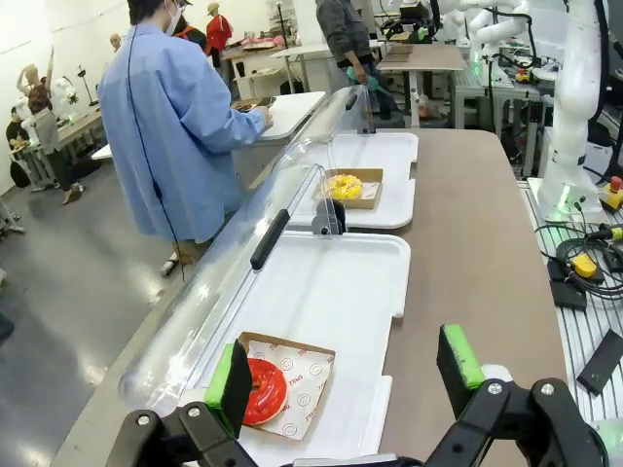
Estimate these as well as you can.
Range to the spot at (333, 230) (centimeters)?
I'd say 68.3 centimeters.
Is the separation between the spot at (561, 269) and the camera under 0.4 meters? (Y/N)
N
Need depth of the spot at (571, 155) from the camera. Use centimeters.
Somewhere near 91.4 centimeters.
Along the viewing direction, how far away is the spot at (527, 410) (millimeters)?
84 millimeters from the camera.
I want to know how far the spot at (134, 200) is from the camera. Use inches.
Looks like 37.3 inches.
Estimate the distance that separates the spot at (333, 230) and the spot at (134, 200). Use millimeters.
Straight line: 618 millimeters.
